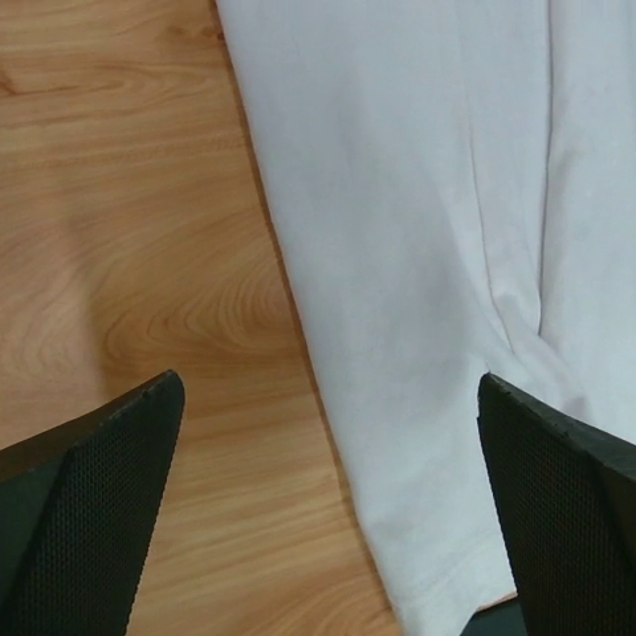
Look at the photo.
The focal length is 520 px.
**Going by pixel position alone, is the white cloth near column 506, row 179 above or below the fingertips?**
above

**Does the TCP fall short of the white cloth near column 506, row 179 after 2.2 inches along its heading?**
yes

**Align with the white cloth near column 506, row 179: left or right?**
right

